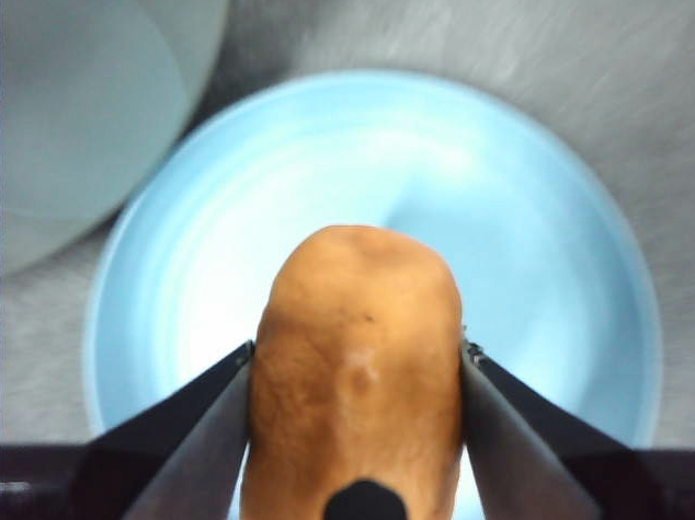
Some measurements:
Query: Who is nearer to the camera, the steamer at pixel (84, 119) or the potato at pixel (355, 376)?
Result: potato
Query: How far is the plate at pixel (546, 217) from where the picture was taken, in meters?
Result: 0.189
Query: Tell me the distance from the viewpoint to the spot at pixel (207, 478). In meters, please.
Result: 0.096
